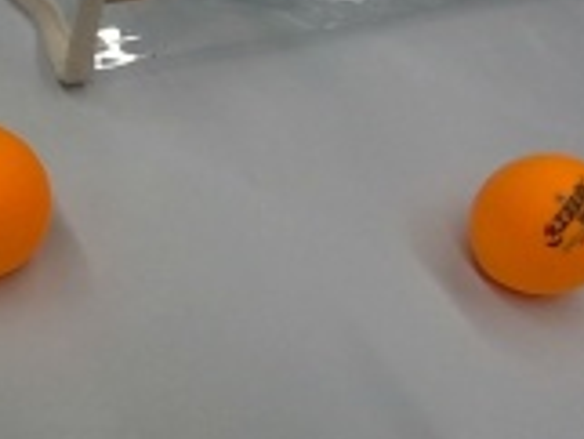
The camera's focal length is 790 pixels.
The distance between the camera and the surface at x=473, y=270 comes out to 0.246 meters.
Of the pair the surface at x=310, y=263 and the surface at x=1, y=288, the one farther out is the surface at x=310, y=263.
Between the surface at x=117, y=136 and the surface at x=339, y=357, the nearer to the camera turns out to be the surface at x=339, y=357.
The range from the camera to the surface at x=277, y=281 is 0.223 meters.
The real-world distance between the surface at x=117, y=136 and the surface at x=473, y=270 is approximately 0.116 meters.
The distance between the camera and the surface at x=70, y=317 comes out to 0.196 meters.
